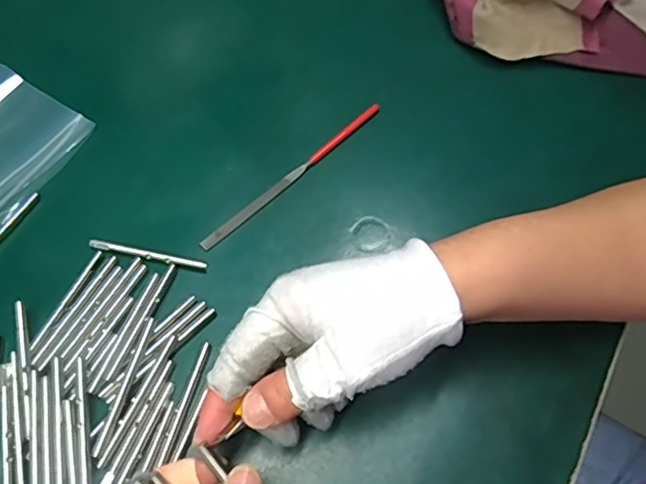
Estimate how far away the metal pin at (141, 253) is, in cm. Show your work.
Opposite edges: (89, 243), (207, 267)
Physical size ~ 7.6 cm
Apparent size = sqrt((207 - 89)**2 + (267 - 243)**2) = 120 px
Focal length ~ 570 px
Distance = focal length * physical size / apparent size = 570 * 7.6 / 120 = 36.1 cm
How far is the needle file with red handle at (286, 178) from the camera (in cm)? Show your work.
Opposite edges: (202, 248), (379, 107)
Physical size ~ 15.3 cm
Apparent size = sqrt((379 - 202)**2 + (248 - 107)**2) = 226 px
Distance = focal length * physical size / apparent size = 570 * 15.3 / 226 = 38.6 cm
